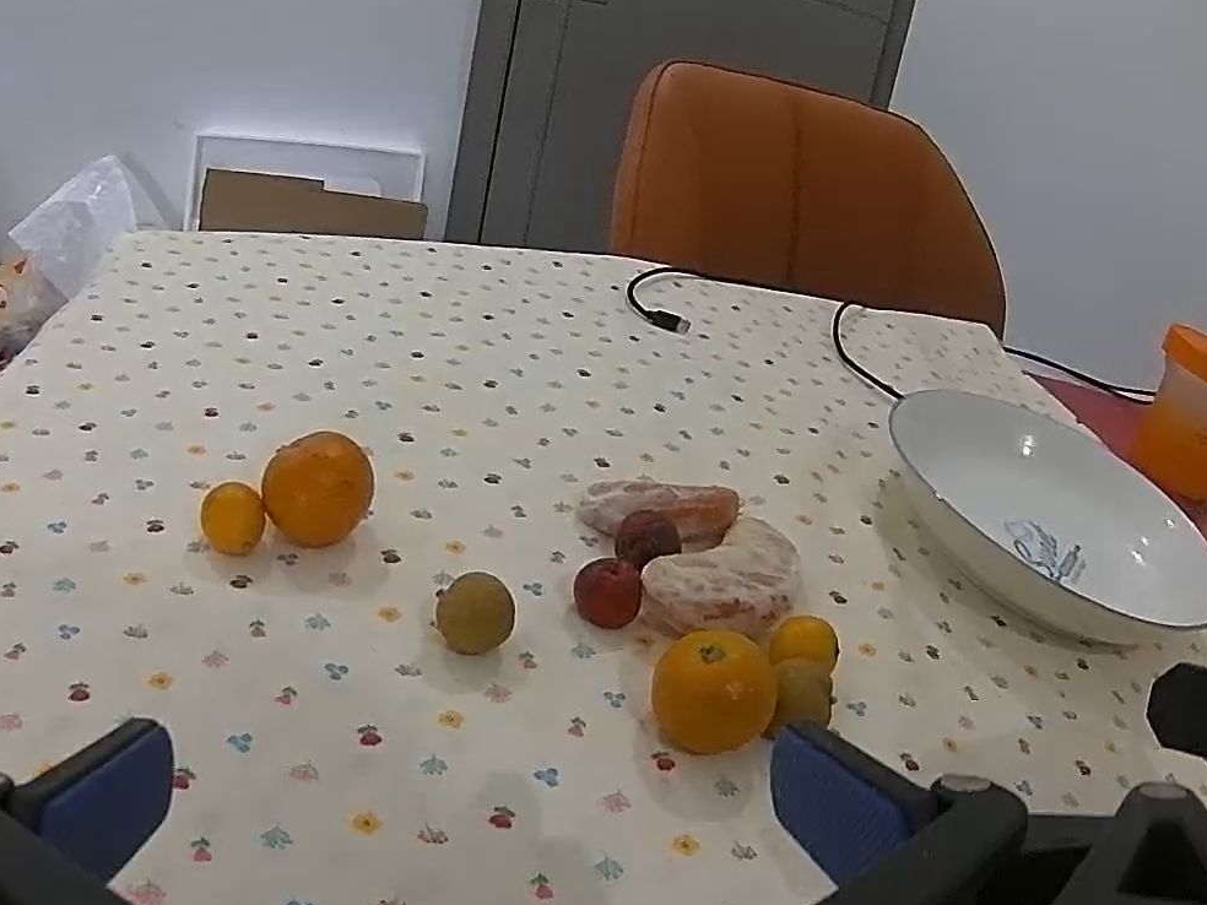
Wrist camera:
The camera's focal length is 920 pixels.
deeper of the brownish-green fruit at pixel <475, 613> and the white plate:
The white plate
